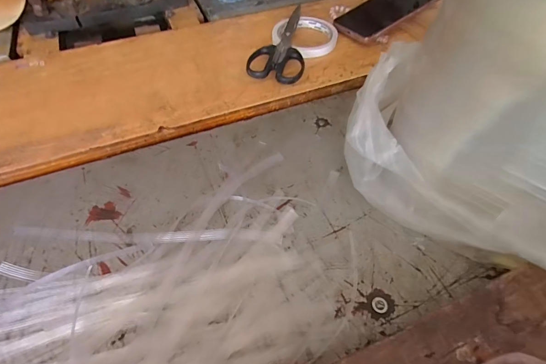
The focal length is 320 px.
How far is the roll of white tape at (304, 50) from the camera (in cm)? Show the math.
Opposite edges: (272, 28), (336, 44)
Real span across the line of sight ≈ 9.7 cm
Span in the image = √((336 − 272)² + (44 − 28)²) = 66 px
Distance from the camera = focal length × real span ÷ span in the image = 320 × 9.7 ÷ 66 = 47.0 cm
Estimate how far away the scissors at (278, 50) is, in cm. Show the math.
Opposite edges: (300, 14), (246, 72)
Real span across the line of sight ≈ 11.5 cm
Span in the image = √((300 − 246)² + (72 − 14)²) = 79 px
Distance from the camera = focal length × real span ÷ span in the image = 320 × 11.5 ÷ 79 = 46.6 cm
